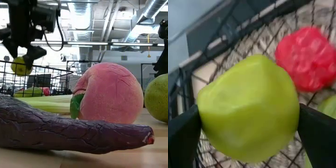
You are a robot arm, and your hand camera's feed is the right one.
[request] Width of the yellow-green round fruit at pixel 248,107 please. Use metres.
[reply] Around 0.071 metres.
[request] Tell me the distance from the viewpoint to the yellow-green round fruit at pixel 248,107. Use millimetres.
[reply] Around 87 millimetres.
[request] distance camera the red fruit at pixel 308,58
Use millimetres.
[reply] Around 180 millimetres.
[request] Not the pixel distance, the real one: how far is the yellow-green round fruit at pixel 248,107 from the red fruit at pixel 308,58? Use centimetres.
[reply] Around 13.2 centimetres.
